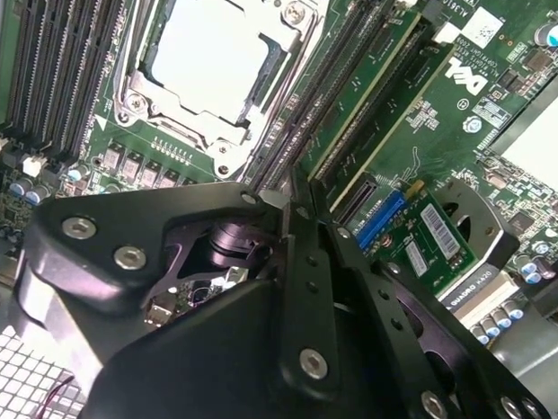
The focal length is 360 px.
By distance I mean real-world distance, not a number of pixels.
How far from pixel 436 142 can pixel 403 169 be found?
2.0 centimetres

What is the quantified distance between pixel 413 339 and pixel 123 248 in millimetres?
69

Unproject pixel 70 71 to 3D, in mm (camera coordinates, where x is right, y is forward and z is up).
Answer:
(-98, 164, 65)

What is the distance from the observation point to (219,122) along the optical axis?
0.170 m

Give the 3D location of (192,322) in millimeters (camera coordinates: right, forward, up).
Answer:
(-17, 69, -22)

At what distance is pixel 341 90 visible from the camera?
6.44 inches

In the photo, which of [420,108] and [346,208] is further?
[346,208]

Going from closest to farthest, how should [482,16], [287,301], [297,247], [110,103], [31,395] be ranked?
[287,301] < [297,247] < [482,16] < [110,103] < [31,395]

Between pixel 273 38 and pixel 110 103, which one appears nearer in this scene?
pixel 273 38

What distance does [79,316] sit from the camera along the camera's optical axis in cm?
6.5

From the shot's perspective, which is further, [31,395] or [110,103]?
[31,395]

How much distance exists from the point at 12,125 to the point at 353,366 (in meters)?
0.199

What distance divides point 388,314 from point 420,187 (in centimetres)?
10.4

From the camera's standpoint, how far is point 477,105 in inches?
6.50

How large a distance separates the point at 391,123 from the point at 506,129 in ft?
0.223

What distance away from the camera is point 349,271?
0.107 m

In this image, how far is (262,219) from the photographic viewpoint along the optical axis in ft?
0.396

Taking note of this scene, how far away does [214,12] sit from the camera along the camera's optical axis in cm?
14.6

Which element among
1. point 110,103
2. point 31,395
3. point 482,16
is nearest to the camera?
point 482,16

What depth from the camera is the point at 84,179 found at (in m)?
0.195

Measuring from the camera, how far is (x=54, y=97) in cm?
17.3

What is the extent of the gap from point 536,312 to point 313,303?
0.208 m

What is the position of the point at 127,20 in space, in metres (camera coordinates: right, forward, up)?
(-0.067, 0.153, 0.083)
